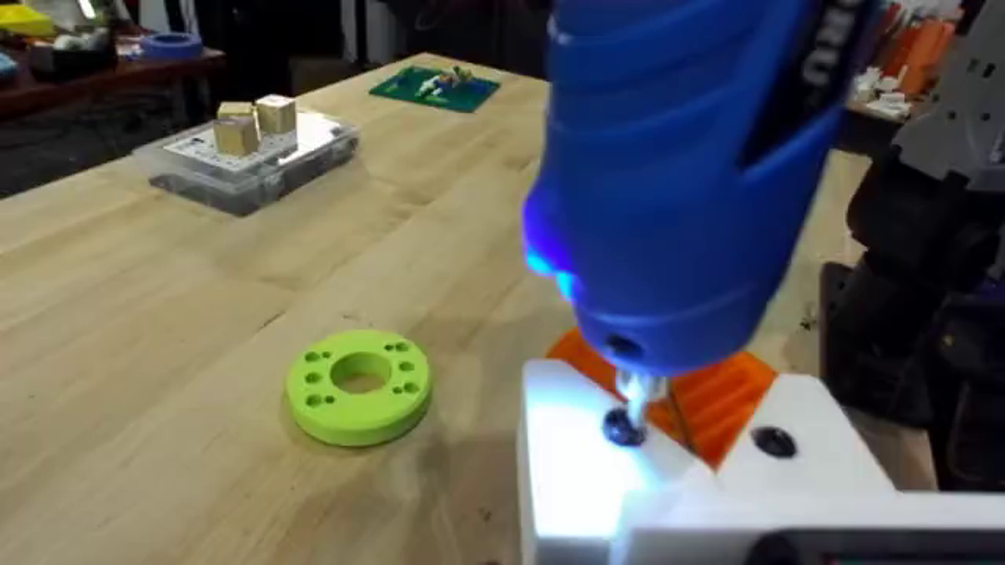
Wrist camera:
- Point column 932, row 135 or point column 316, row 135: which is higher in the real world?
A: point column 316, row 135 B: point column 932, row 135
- B
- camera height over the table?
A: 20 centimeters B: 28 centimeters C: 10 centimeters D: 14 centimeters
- B
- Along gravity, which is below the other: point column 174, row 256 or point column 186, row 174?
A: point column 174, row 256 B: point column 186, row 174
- A
